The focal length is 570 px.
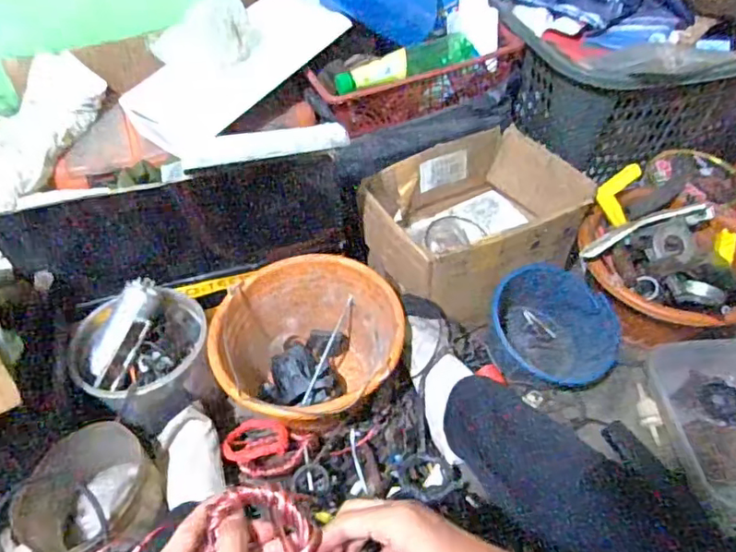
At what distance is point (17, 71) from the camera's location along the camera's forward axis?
878 millimetres

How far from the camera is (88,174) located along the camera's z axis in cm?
82.5

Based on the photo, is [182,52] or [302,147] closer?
[302,147]

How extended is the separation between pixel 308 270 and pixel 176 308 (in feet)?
0.636

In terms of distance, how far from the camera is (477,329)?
90.3 cm

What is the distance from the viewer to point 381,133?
37.10 inches

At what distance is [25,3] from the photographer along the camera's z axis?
0.860 m

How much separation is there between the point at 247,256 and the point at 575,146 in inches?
22.48

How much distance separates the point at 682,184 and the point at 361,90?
54.7 cm

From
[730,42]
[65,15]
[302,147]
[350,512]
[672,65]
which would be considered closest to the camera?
[350,512]

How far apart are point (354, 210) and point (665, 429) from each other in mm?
542

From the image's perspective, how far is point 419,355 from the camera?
0.820 metres

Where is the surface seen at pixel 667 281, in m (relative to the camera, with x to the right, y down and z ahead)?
(0.418, 0.007, 0.795)

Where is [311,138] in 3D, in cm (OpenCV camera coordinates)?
(-6.8, -16.4, 68.2)

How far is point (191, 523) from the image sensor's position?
37.9cm

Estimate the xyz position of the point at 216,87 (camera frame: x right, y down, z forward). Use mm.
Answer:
(-221, -274, 828)

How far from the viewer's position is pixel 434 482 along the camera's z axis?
2.467 ft

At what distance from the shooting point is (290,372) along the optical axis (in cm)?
83.5

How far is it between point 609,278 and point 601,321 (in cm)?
11.8

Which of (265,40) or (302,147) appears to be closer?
(302,147)

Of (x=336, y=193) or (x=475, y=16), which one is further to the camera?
(x=475, y=16)

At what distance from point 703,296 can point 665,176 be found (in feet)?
0.903

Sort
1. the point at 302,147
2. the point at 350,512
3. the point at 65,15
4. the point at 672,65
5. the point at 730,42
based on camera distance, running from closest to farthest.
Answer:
the point at 350,512 < the point at 302,147 < the point at 672,65 < the point at 65,15 < the point at 730,42
